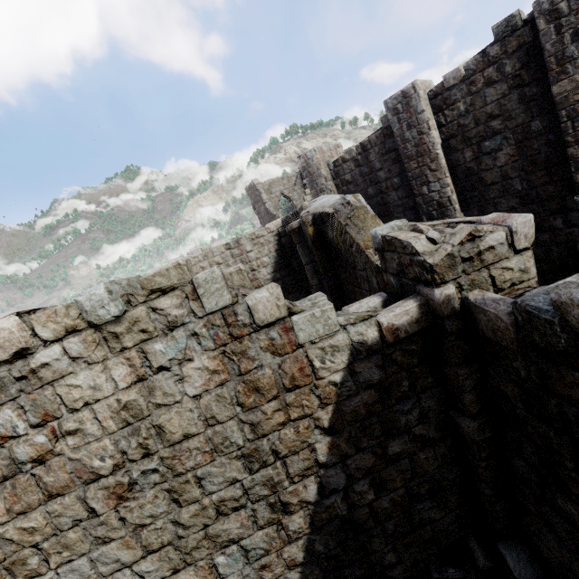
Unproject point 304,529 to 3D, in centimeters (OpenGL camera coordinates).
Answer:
(20, -330, -397)

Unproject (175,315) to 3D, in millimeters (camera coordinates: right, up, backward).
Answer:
(-1316, -297, -3330)

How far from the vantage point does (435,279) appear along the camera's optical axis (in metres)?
3.29

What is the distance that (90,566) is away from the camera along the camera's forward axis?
141 inches

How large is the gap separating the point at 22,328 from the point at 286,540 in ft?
13.8

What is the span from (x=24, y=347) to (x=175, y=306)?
1561 millimetres

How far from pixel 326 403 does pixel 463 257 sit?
2399 mm

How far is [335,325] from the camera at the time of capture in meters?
3.53

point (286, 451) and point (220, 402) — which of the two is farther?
point (286, 451)

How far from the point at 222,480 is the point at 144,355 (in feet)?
6.19

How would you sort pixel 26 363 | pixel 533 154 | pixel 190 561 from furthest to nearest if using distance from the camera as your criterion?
pixel 533 154
pixel 190 561
pixel 26 363

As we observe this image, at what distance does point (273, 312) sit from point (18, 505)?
3616 mm

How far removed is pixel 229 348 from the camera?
3449 millimetres

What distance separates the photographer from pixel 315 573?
412cm

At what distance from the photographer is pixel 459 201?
34.3 feet

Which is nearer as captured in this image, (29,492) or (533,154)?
(29,492)

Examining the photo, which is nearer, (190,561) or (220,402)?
(220,402)

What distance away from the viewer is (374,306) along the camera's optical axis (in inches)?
161

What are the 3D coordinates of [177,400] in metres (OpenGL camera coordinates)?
(-1.32, -1.31, -3.42)

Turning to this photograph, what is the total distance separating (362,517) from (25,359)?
4.69 m

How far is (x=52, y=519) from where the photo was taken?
337cm

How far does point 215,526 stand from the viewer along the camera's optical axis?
3754mm

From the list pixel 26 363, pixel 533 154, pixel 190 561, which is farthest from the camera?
pixel 533 154
